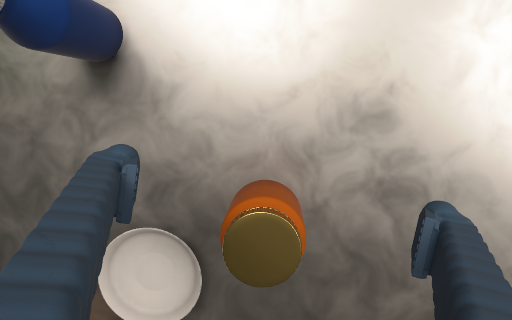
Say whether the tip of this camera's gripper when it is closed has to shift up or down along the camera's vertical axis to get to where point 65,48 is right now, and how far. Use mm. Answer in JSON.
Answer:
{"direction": "up", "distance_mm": 137}

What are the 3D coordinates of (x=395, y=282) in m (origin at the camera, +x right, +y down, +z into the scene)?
(0.177, 0.155, 0.546)

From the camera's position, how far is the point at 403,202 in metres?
0.530

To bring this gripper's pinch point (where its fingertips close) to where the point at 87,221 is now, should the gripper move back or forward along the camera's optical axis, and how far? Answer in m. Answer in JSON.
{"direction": "back", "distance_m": 0.145}

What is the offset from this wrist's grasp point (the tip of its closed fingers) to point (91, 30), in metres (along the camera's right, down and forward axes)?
(-0.177, -0.160, 0.127)

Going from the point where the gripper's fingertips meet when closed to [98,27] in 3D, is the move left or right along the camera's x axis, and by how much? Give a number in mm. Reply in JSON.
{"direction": "left", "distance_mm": 175}

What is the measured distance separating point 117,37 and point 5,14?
171 mm

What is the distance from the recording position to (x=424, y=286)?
545 millimetres

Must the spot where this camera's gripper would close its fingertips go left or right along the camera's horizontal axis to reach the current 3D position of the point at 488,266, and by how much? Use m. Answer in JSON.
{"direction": "right", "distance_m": 0.086}

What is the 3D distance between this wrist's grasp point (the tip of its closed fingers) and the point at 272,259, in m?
0.129

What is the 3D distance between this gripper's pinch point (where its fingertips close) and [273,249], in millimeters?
123

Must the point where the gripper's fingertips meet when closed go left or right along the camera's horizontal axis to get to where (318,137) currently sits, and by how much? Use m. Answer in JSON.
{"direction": "right", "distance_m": 0.063}

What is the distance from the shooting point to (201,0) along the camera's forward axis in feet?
1.664

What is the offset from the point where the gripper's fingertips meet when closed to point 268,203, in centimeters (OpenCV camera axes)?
(-0.1, 1.2, 13.2)

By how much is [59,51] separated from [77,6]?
47mm

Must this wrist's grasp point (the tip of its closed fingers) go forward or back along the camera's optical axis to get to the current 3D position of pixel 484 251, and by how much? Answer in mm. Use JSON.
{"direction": "back", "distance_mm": 93}

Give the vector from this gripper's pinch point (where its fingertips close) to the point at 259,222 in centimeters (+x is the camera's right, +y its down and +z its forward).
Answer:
(-1.0, 2.8, 10.8)

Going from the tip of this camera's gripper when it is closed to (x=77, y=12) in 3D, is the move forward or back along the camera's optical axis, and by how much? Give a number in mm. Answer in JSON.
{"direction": "forward", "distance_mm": 94}

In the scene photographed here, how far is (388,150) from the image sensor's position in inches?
20.56
